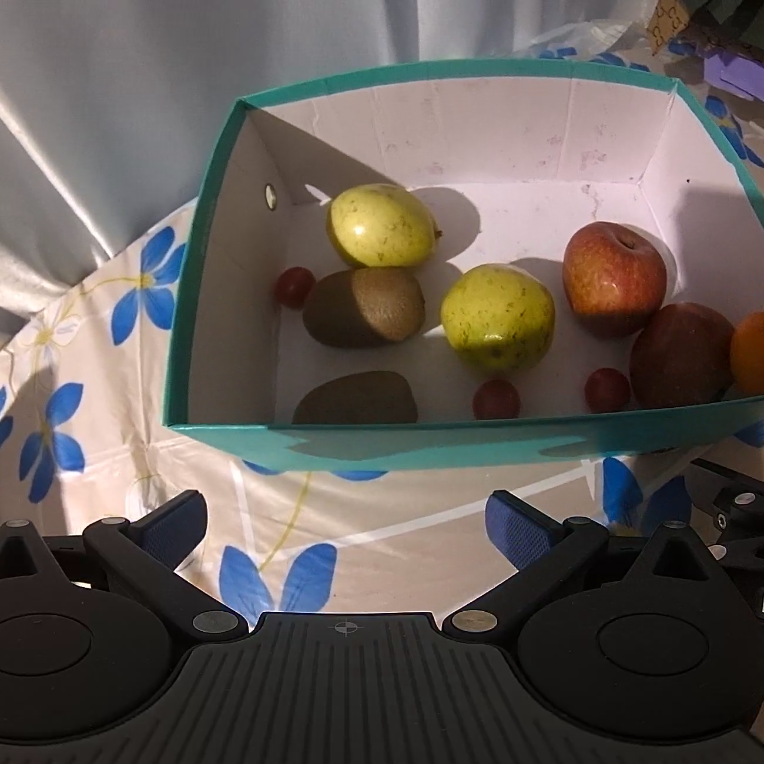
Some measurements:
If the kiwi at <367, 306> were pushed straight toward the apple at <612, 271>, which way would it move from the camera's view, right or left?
right
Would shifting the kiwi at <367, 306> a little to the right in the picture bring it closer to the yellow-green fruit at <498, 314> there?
yes
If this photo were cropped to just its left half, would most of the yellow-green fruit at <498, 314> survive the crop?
no
